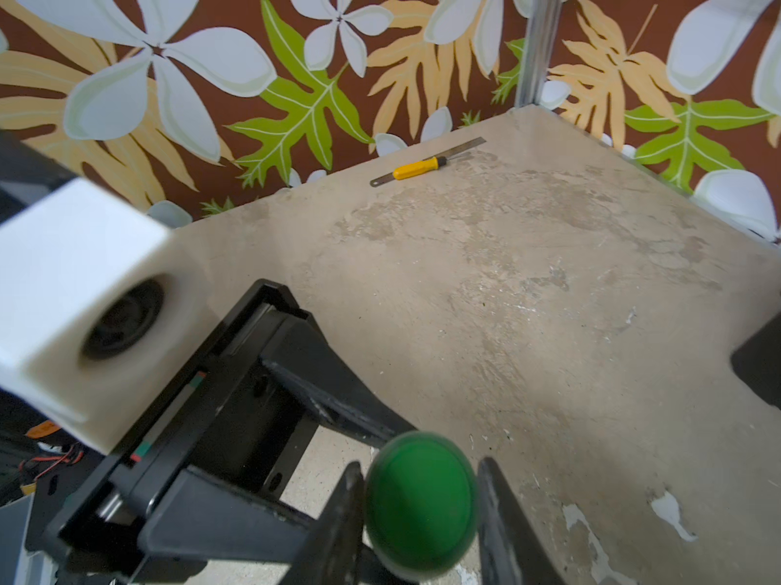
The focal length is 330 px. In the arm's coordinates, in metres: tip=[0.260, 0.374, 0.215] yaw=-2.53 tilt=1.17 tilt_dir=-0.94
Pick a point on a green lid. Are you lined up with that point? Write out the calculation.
Green lid: at (419, 482)
Where the gripper would land if it went straight down: (418, 479)
Gap right in the picture: about 0.000 m
Gap up in the picture: about -0.001 m
Picture right, in the arm's axes = (cos(yaw), sin(yaw)) = (cos(-2.53), sin(-2.53)) = (-0.819, -0.574)
Picture up, in the arm's axes = (-sin(yaw), cos(yaw)) = (0.574, -0.819)
Move = gap right * picture right + gap up * picture up = 0.000 * (-0.819, -0.574) + (-0.001) * (0.574, -0.819) = (-0.001, 0.001) m
Goal = tip + move = (0.260, 0.374) + (-0.001, 0.001) = (0.259, 0.375) m
Length of the move = sqrt((-0.001)^2 + 0.001^2) = 0.001 m
Lined up (within 0.02 m)? 0.001 < 0.02, so yes
